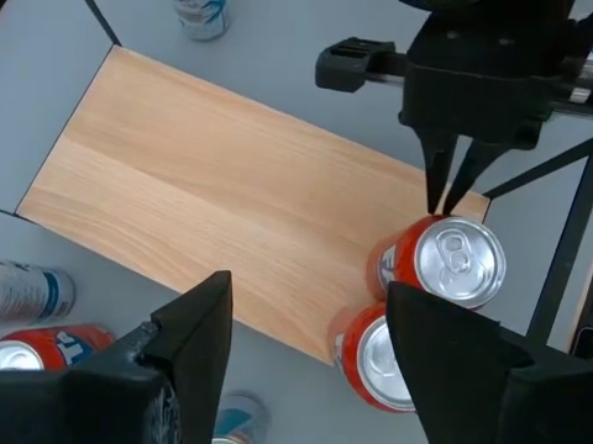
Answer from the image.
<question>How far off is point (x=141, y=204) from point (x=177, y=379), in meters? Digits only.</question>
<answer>0.336</answer>
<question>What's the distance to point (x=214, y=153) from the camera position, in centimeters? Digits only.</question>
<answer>38.1</answer>
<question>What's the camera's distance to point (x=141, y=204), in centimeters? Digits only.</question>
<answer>36.9</answer>
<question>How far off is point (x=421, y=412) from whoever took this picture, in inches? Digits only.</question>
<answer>3.4</answer>
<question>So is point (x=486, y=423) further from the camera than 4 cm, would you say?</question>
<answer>yes</answer>
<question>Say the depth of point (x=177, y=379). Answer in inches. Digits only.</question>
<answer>2.4</answer>
